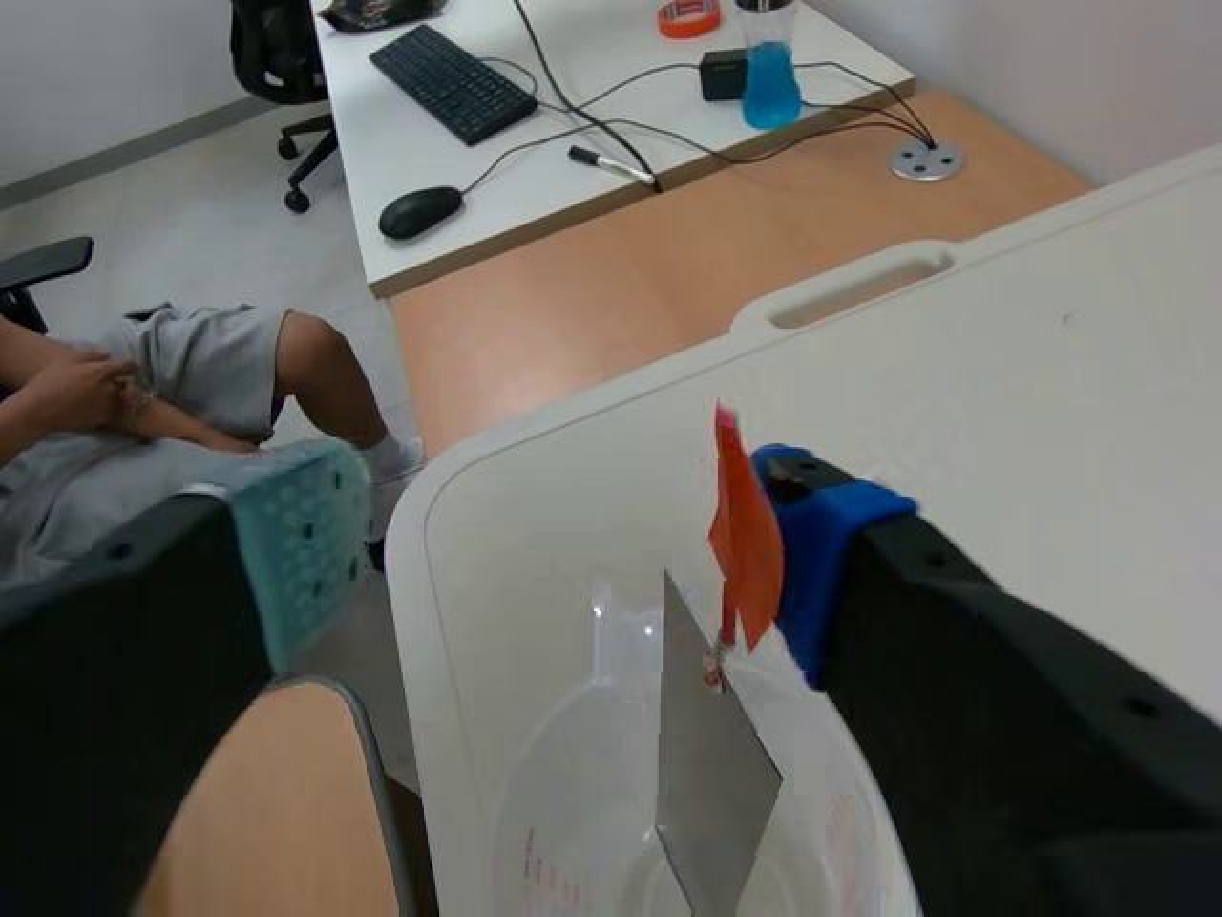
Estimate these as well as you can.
Is the blue solution narrow enough to fit between gripper fingers opened all the way to 3 centimeters? Return a boolean.
false
From the blue solution, which vertical direction in the image leads to the handle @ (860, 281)? Say up or down.
down
Which way along the image's horizontal axis does the blue solution need to go to meet the keyboard @ (461, 90)? Reply with left or right.
left
Which is it in the photo: is the blue solution to the left or to the right of the mouse?
right
With the wrist camera held in place, toward which side should the handle be moved to centre it horizontally in the image?
left
When the handle is moved to the keyboard @ (461, 90), is the motion up or down in the image?
up
Seen from the camera, does the handle have to move closer or farther to get over to the blue solution?
farther
